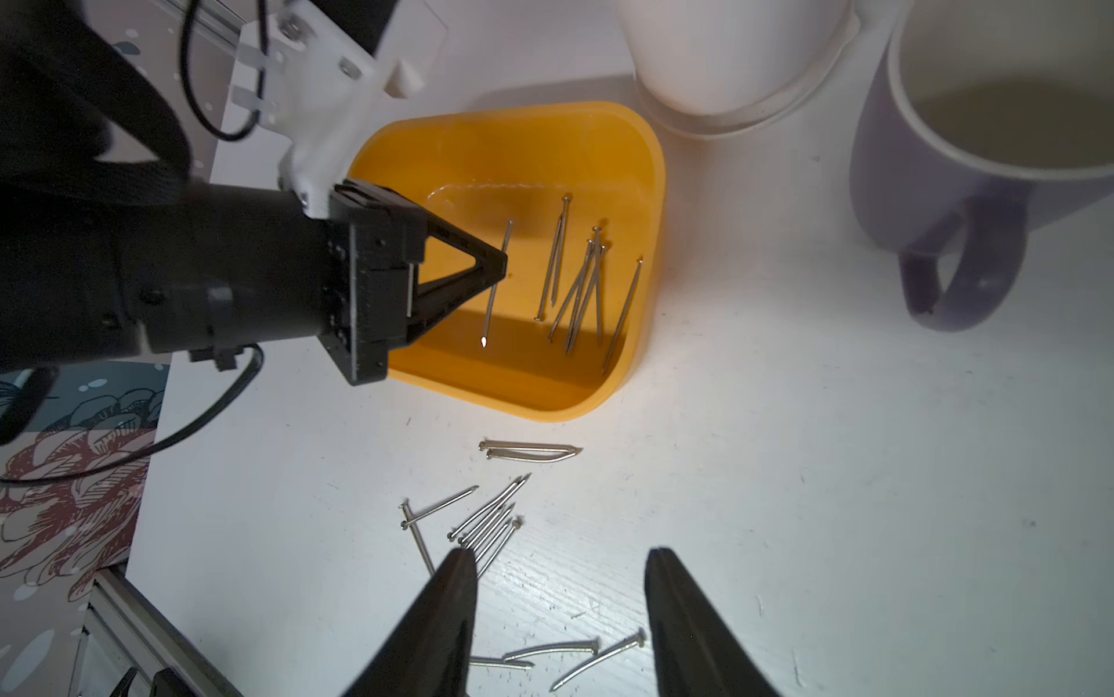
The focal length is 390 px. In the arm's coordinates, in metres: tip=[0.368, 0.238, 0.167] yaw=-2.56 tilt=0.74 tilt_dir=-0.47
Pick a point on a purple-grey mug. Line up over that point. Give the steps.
Purple-grey mug: at (957, 197)
Spot straight below the gripper: (667, 476)
Offset right in the image ≈ 0.109 m
Offset up in the image ≈ 0.100 m
Image right, in the arm's axes = (cos(yaw), sin(yaw)) = (cos(-2.56), sin(-2.56)) = (-0.836, -0.549)
Image up, in the arm's axes = (-sin(yaw), cos(yaw)) = (0.549, -0.836)
Move = offset right * image right + offset up * image up = 0.109 * (-0.836, -0.549) + 0.100 * (0.549, -0.836) = (-0.036, -0.143) m
Goal = tip + move = (0.368, 0.238) + (-0.036, -0.143) = (0.332, 0.095) m
Length of the move = sqrt((-0.036)^2 + (-0.143)^2) = 0.147 m
Lined up to begin with (within 0.02 m)? 0.147 >= 0.02, so no
